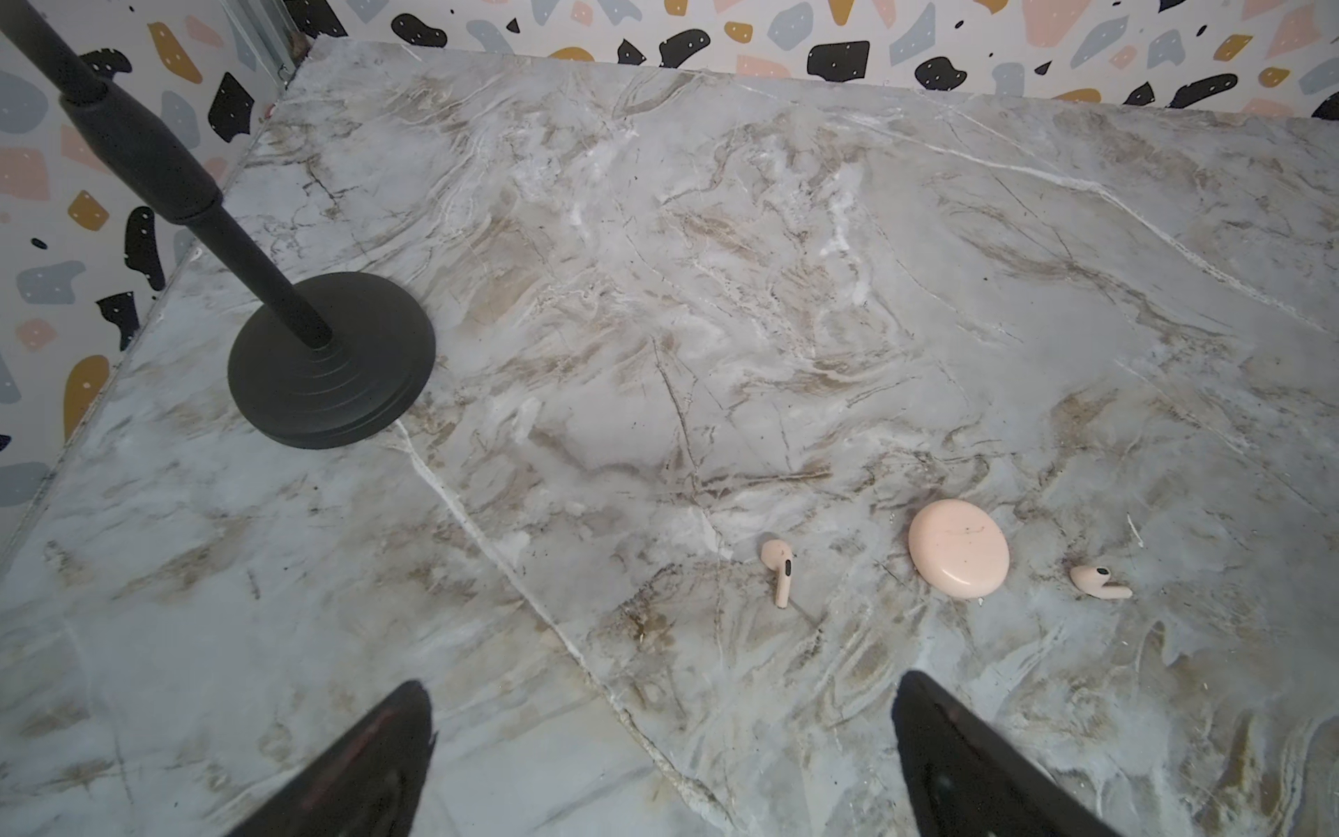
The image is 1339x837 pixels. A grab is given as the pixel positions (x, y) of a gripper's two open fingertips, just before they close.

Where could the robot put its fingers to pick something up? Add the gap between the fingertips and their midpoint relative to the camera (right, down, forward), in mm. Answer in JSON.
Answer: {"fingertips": [[739, 573], [807, 578]], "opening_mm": 37, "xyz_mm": [61, 68, 255]}

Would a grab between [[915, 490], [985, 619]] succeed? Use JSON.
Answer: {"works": true}

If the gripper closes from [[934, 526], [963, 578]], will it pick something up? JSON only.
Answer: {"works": false, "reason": "too_narrow"}

